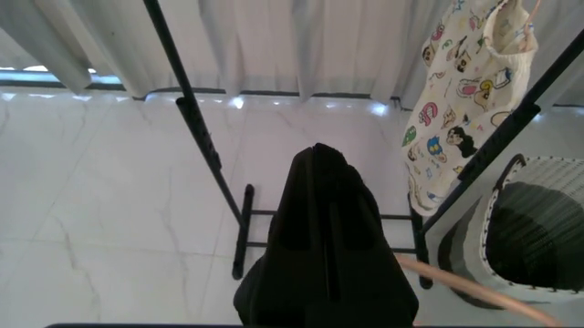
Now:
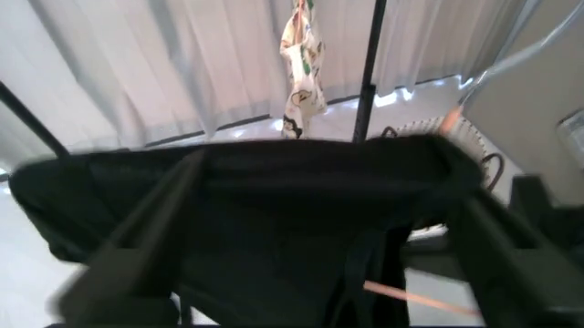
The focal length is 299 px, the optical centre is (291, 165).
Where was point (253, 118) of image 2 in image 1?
[351, 94]
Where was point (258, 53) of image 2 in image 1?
[383, 26]
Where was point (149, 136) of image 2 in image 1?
[246, 83]
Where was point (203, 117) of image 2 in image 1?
[304, 79]
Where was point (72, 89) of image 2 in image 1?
[193, 21]
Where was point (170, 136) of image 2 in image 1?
[265, 89]
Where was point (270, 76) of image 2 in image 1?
[386, 54]
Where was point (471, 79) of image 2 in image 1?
out of view
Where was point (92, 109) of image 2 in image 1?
[204, 44]
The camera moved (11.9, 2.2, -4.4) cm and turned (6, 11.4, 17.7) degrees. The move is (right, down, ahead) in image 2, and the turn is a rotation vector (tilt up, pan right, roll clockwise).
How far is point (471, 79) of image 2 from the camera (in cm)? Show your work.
In image 1: out of view, so can't triangulate
Estimated depth ≈ 185.2 cm
